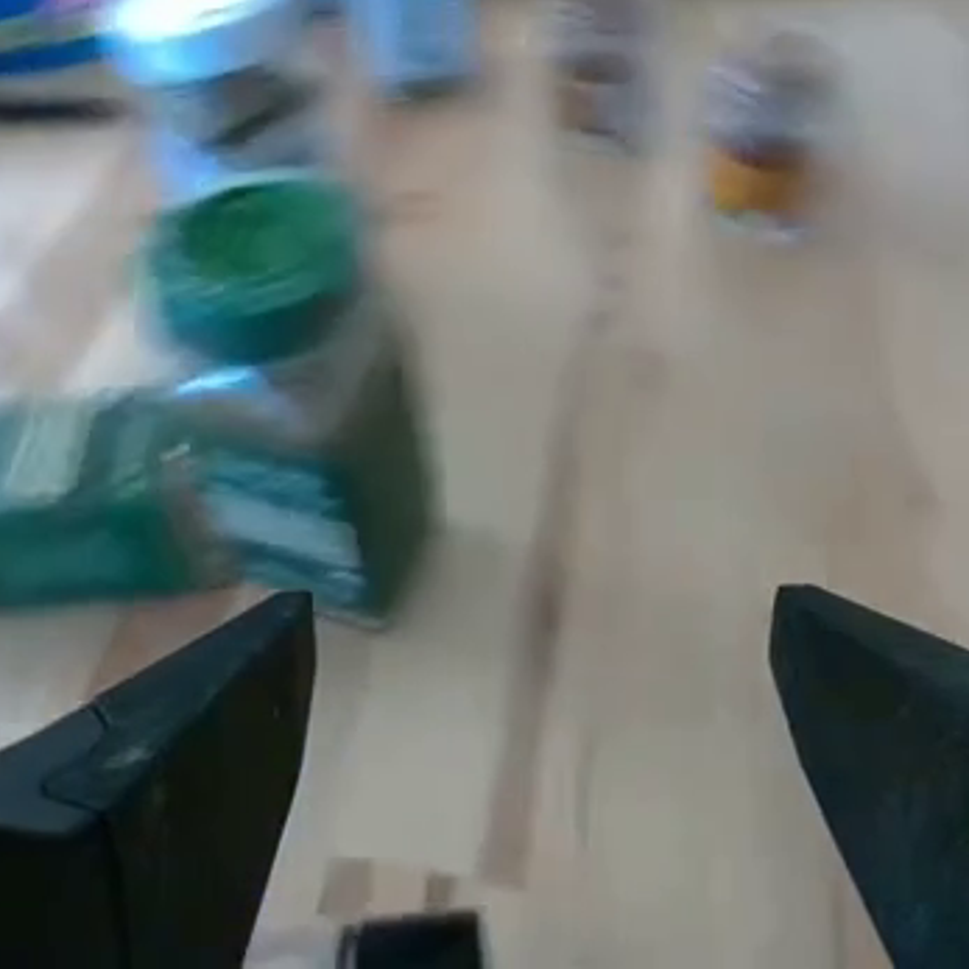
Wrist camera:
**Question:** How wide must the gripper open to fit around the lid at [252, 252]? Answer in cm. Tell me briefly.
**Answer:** The lid at [252, 252] has a width of 3.7 cm.

